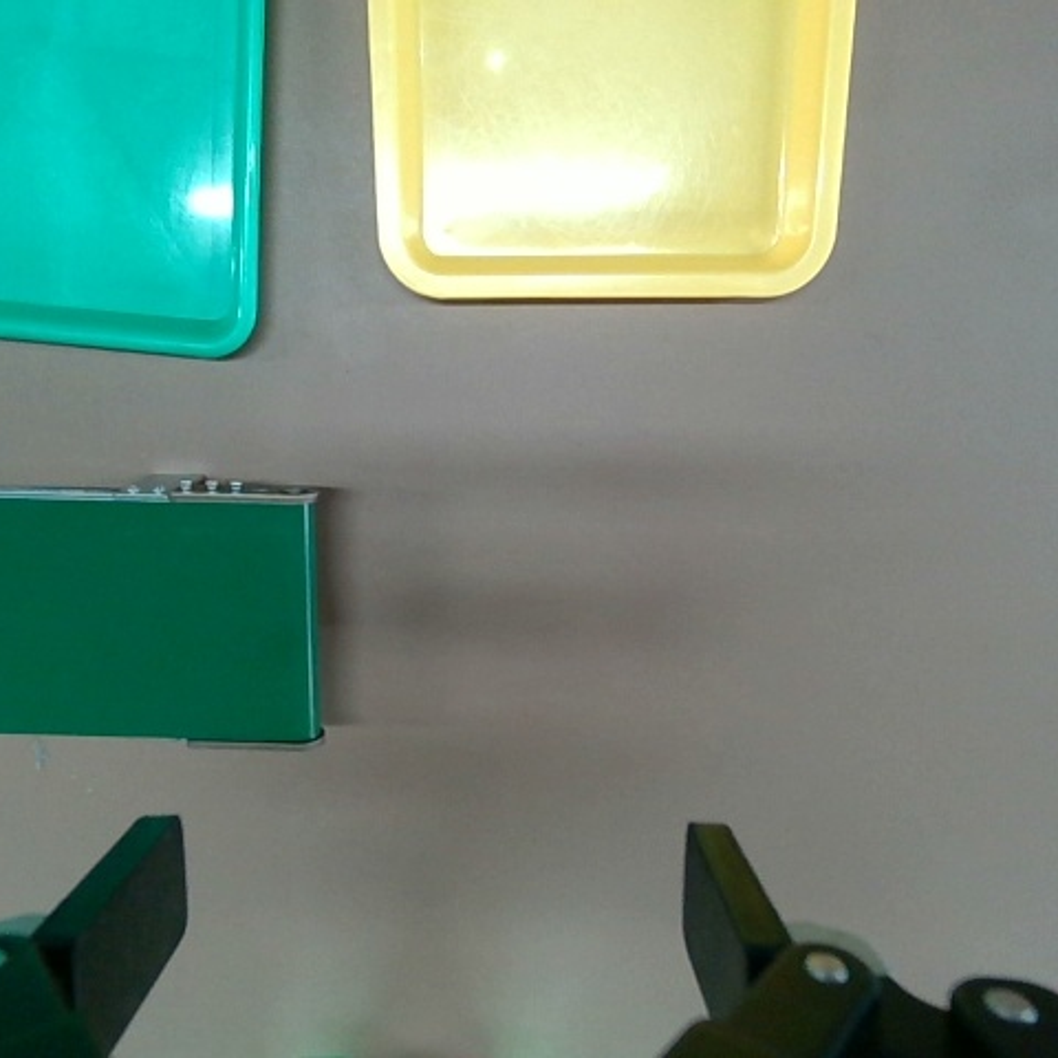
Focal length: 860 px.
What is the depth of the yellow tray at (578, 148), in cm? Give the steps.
Physical size: about 26.6 cm
Opposite edges: (375, 149), (840, 149)
Size in pixels = 840 - 375 = 465 px
Distance from the camera = focal length * physical size / size in pixels = 860 * 26.6 / 465 = 49.2 cm
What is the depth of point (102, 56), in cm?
49.0
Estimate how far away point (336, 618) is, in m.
0.57
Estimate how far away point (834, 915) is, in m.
0.63
